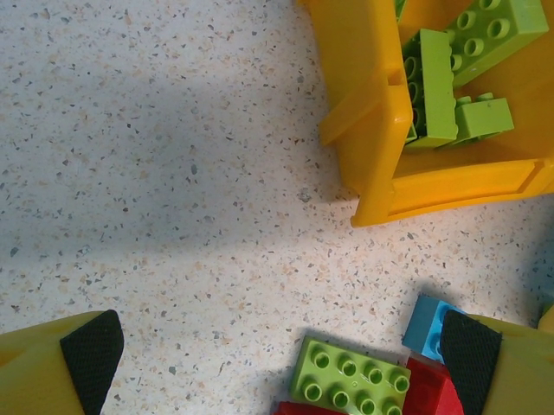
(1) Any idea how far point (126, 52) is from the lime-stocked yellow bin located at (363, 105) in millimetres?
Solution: 134 millimetres
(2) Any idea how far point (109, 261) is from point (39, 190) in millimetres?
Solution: 50 millimetres
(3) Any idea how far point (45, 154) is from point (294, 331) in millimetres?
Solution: 161 millimetres
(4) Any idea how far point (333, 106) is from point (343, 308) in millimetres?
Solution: 119 millimetres
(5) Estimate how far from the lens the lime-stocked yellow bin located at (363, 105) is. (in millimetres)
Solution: 143 millimetres
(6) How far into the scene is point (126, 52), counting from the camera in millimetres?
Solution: 185 millimetres
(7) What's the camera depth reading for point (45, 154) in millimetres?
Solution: 170 millimetres
